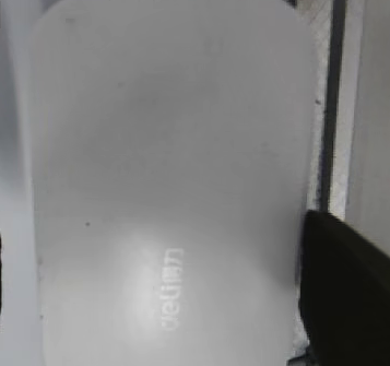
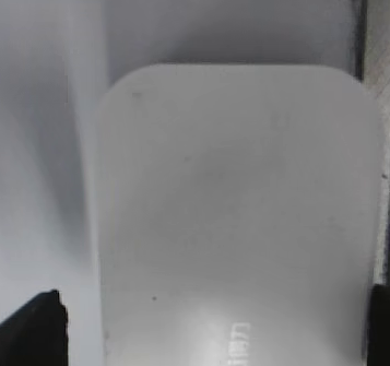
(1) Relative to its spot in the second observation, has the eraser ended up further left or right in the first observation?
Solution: Left.
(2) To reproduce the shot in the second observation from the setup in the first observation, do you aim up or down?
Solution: Up.
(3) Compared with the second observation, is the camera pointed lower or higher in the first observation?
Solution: Lower.
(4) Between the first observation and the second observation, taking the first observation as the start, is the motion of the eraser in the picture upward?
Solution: No.
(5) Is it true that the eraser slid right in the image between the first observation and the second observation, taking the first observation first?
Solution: Yes.
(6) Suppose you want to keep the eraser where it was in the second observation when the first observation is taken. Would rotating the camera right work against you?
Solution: Yes.
